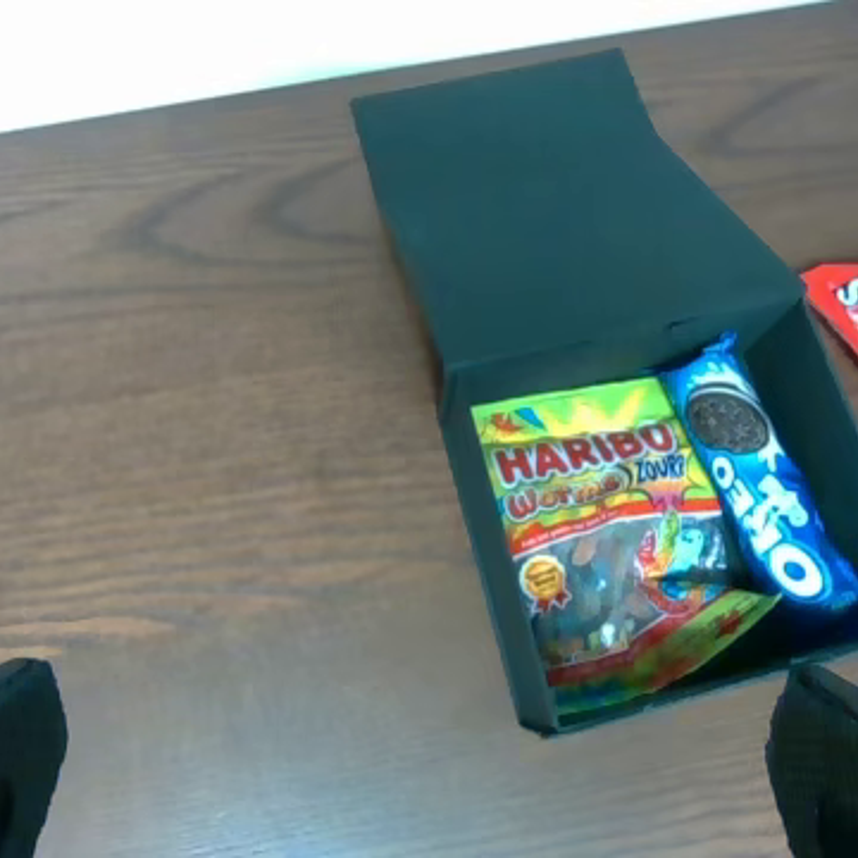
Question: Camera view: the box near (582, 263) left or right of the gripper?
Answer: right

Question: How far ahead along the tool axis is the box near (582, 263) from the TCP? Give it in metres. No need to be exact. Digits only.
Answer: 0.37

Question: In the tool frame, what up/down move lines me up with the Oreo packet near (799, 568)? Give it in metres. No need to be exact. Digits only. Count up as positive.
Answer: -0.17

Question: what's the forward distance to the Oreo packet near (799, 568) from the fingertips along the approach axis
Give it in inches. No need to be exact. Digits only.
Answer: 10

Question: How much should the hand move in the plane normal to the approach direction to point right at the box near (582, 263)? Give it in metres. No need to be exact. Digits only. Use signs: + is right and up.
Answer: [0.10, -0.04]

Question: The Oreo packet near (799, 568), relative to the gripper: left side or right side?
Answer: right

